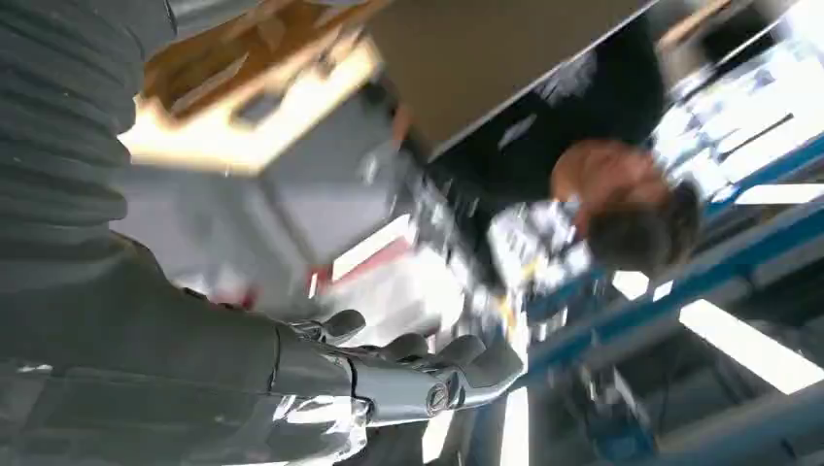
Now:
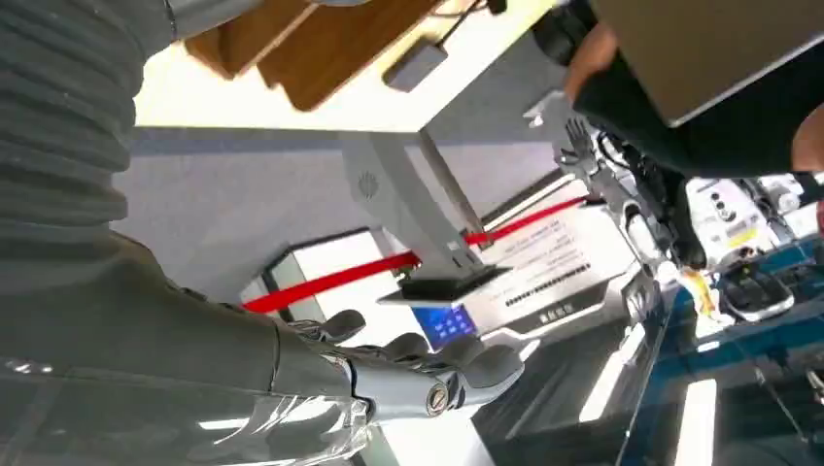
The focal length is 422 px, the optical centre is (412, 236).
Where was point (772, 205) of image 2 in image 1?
[550, 242]
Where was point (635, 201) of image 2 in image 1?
[453, 235]
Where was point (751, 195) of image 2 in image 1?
[536, 233]
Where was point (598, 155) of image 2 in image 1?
[423, 195]
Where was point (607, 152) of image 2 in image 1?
[431, 192]
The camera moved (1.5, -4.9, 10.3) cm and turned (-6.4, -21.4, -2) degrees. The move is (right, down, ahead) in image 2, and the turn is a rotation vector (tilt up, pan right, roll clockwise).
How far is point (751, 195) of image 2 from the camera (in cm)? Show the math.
Same point in image 1: (536, 233)
Lens distortion: small
Without the rotation = (536, 233) rotated by (6.4, 21.4, 2) degrees = (742, 188)
Disparity in x = 742 − 751 = -9 px, too small to triangulate
Estimated depth ≈ 165.6 cm
